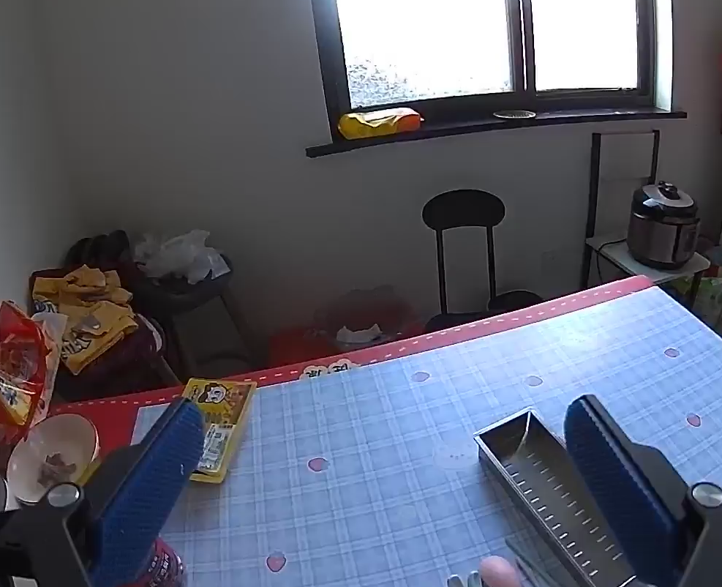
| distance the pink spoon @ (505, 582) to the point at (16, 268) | 1.1 m |
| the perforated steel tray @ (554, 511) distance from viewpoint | 0.5 m |
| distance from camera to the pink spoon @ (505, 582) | 0.4 m |
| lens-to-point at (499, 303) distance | 1.6 m |
